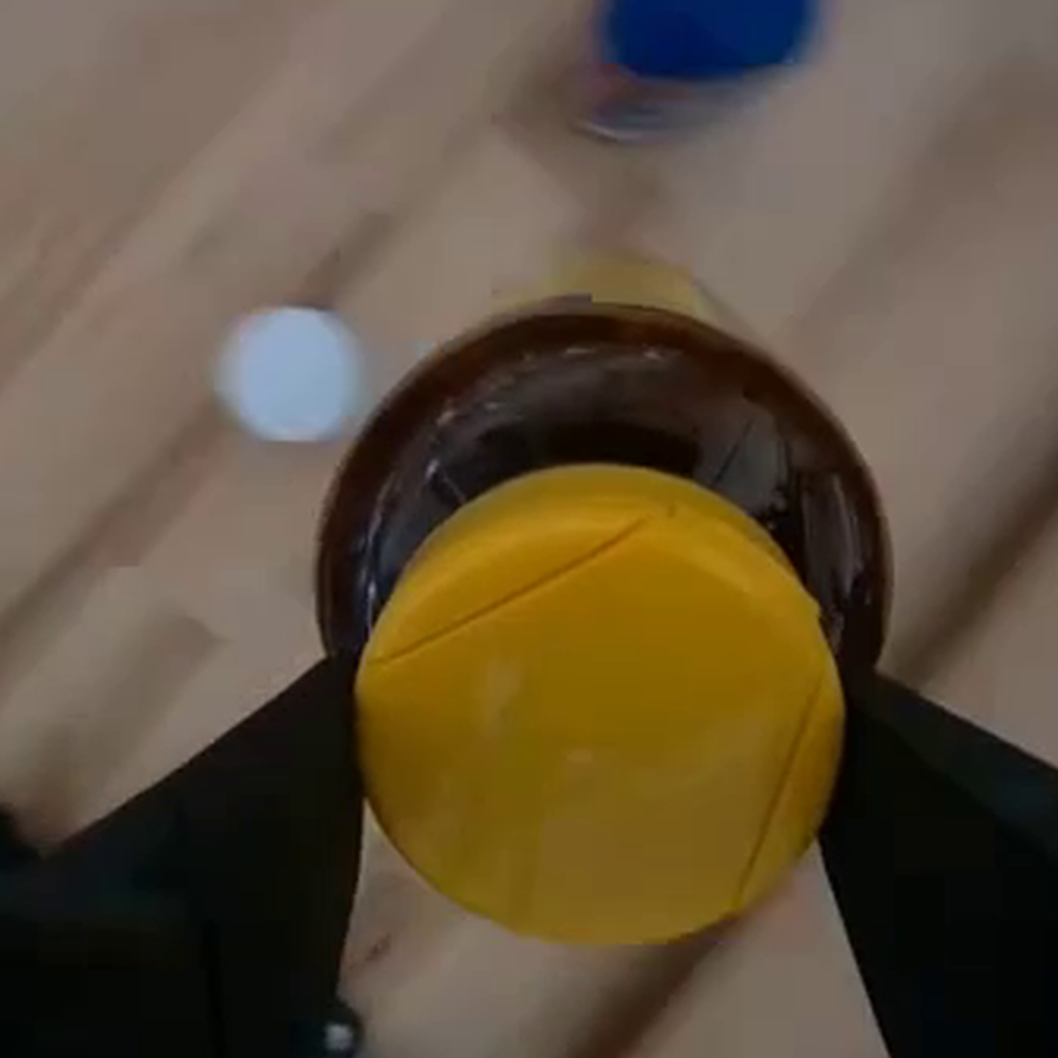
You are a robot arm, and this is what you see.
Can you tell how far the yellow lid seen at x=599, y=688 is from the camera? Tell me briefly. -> 3.4 inches, roughly.
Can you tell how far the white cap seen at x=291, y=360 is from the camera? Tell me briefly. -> 11.2 inches, roughly.
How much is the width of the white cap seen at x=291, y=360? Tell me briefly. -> Maybe 1.5 inches.
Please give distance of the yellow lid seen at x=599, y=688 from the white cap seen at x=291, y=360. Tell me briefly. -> Around 8.5 inches, point to point.
